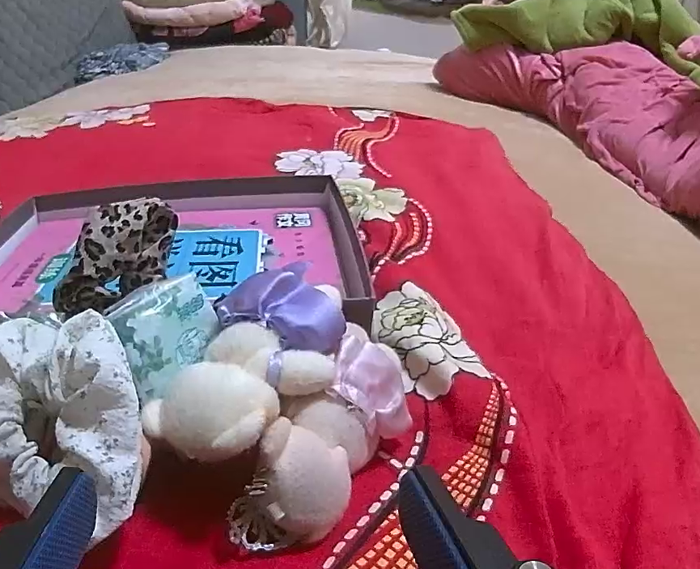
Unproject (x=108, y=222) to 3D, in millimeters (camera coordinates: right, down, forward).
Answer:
(-114, -32, 220)

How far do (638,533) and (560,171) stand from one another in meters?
0.611

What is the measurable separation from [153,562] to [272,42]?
2097 millimetres

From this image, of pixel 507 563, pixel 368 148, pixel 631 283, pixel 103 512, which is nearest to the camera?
pixel 507 563

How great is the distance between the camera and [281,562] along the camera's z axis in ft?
0.582

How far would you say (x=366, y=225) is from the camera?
1.460 feet

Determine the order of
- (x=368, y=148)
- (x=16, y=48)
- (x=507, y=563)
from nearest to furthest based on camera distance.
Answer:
(x=507, y=563) → (x=368, y=148) → (x=16, y=48)

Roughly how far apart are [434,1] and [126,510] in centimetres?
314.1

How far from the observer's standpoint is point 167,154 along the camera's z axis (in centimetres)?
58.7

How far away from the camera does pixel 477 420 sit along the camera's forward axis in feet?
0.769

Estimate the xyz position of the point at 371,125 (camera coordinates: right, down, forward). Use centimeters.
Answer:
(3.8, -23.8, 72.4)

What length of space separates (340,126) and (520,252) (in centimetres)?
35.9

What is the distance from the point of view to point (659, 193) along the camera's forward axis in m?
0.685

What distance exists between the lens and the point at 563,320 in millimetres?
348

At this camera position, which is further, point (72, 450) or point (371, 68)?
point (371, 68)

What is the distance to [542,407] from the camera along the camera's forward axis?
0.265 metres

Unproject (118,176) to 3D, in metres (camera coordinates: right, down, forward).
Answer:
(-0.264, -0.133, 0.532)

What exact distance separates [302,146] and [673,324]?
0.479 meters

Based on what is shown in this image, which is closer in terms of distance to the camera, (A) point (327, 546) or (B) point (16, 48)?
(A) point (327, 546)

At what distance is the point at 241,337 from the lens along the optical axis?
207mm

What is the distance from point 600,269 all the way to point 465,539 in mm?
436

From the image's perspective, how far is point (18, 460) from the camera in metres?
0.163

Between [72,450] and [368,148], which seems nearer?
[72,450]
